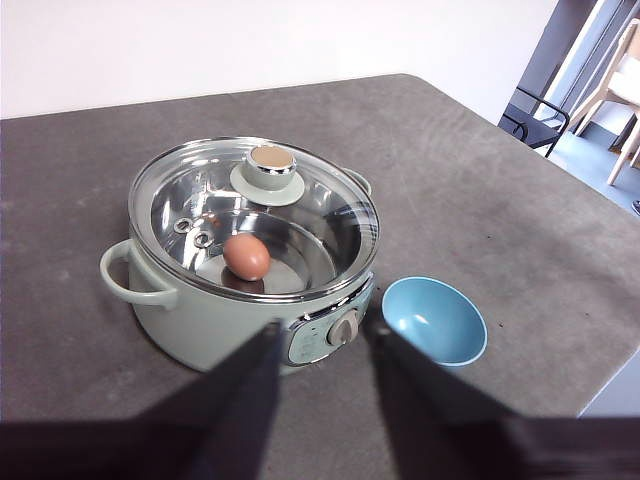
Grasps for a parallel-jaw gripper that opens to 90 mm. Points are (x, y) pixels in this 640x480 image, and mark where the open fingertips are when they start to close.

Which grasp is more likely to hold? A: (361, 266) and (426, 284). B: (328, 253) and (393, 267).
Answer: B

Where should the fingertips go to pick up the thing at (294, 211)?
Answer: [[225, 256], [249, 203]]

